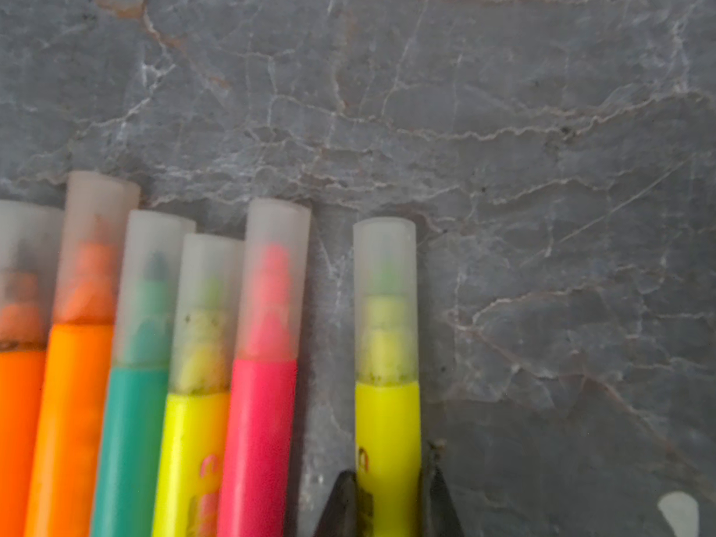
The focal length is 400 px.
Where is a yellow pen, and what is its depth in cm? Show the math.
Pixel: (386, 412)
Edges: (355, 425), (420, 424)
Apparent size = sqrt((420 - 355)^2 + (425 - 424)^2) = 65 px
True size: about 1.4 cm
Depth = focal length * true size / apparent size = 400 * 1.4 / 65 = 8.6 cm
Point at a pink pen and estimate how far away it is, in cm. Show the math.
Pixel: (262, 393)
Edges: (229, 414), (291, 420)
Apparent size = sqrt((291 - 229)^2 + (420 - 414)^2) = 62 px
True size: about 1.4 cm
Depth = focal length * true size / apparent size = 400 * 1.4 / 62 = 9.0 cm
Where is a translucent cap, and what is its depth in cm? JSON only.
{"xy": [103, 197], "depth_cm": 9.7}
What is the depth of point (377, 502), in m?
0.083
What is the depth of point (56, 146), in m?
0.114
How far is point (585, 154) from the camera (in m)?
0.101
